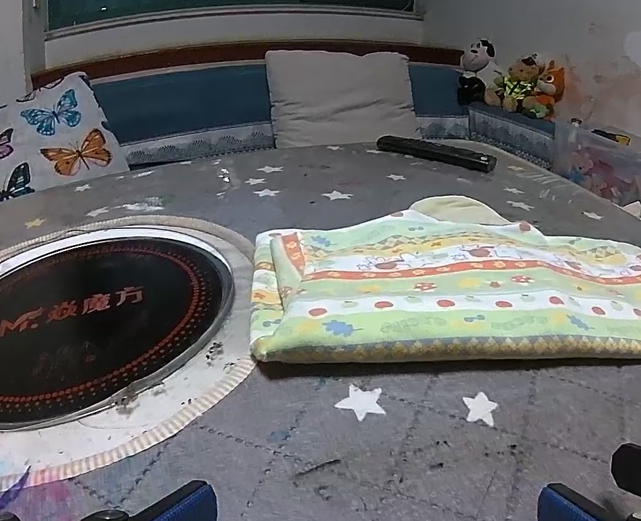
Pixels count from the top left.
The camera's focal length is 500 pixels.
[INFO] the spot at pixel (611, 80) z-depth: 1.6 m
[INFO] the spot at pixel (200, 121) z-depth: 1.9 m
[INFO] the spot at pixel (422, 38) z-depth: 2.7 m
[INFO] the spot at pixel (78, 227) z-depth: 0.5 m
